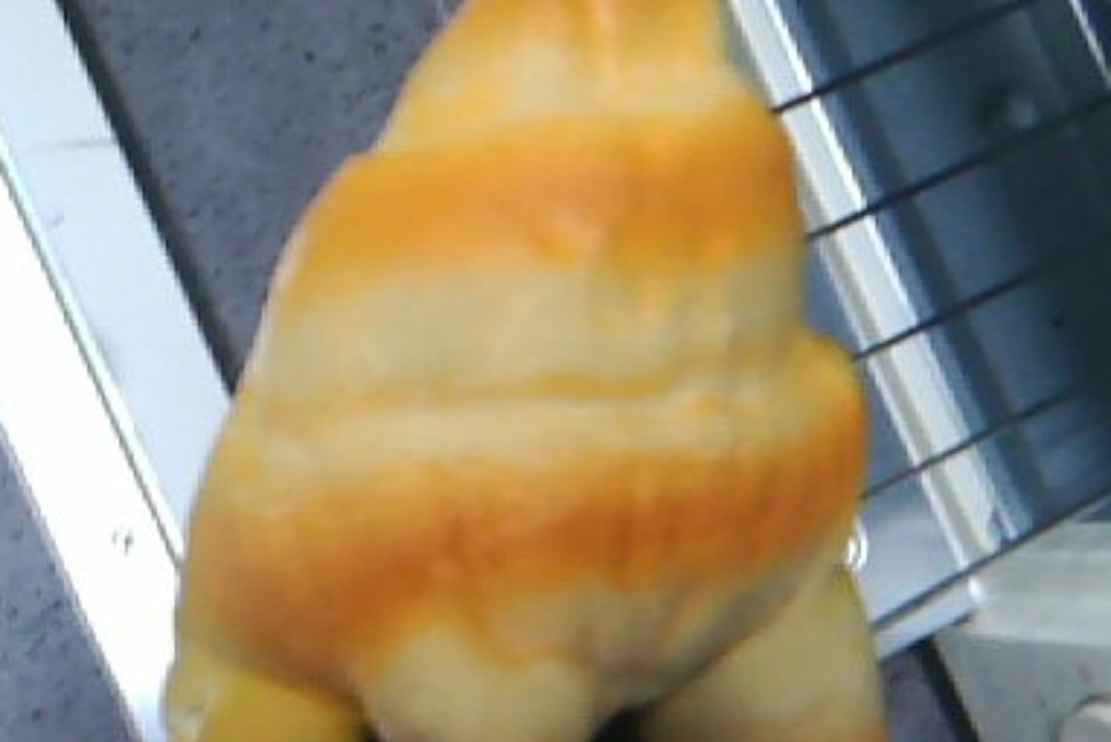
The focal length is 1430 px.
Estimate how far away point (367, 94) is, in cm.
32.5
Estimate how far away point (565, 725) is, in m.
0.104
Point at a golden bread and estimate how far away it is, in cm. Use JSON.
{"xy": [536, 411], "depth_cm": 10.7}
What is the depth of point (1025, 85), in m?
0.342
